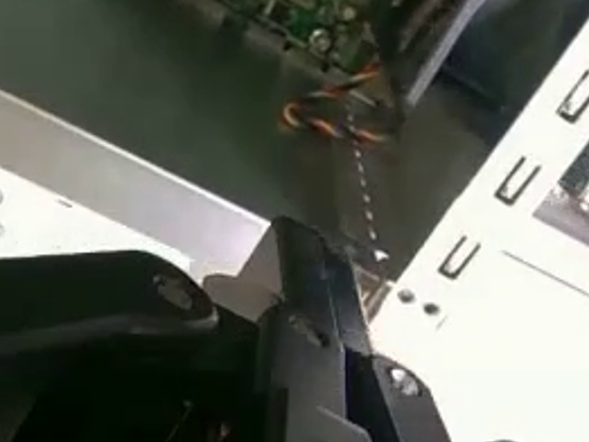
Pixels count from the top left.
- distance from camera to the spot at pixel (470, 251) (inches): 8.2
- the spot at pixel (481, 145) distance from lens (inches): 8.1
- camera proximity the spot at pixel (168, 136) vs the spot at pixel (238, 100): spot at pixel (168, 136)
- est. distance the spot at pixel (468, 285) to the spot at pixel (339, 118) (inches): 4.2
